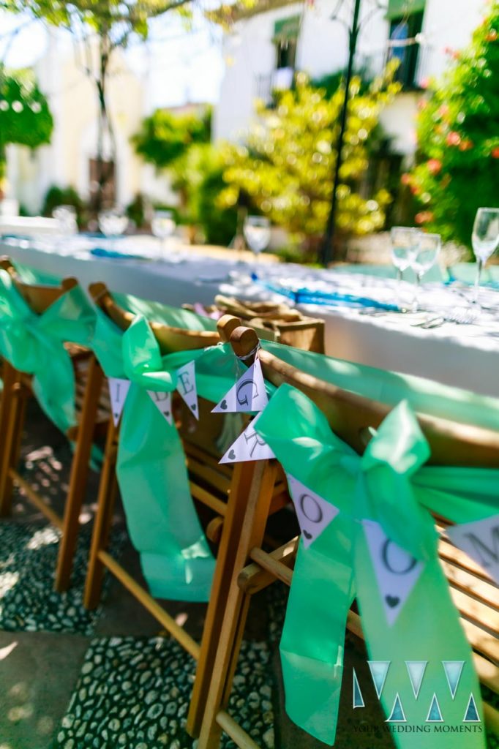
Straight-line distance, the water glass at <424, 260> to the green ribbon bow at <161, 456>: 64.1cm.
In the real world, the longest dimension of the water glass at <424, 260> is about 15.7cm.
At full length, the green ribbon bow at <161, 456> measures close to 50.9cm.
